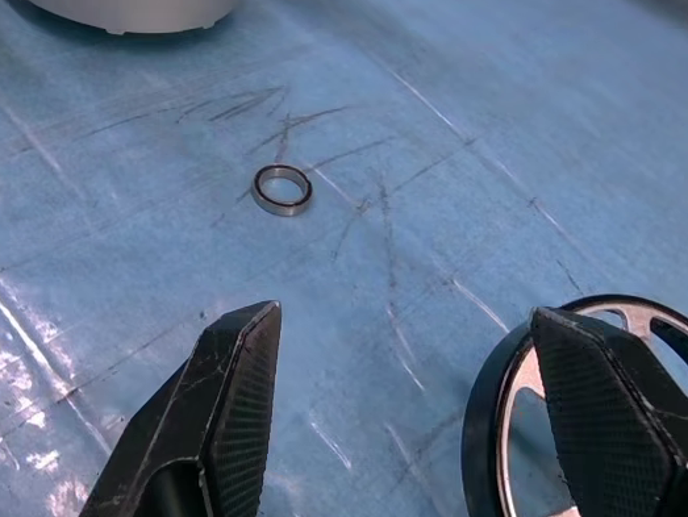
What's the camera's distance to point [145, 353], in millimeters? About 136 mm.
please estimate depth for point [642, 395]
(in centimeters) It's roughly 6.9 cm from the lens.
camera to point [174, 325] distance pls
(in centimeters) It's roughly 14.2 cm from the lens.
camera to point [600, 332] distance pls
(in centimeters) 8.3 cm from the camera.
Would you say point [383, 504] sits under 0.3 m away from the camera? Yep
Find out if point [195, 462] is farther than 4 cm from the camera Yep
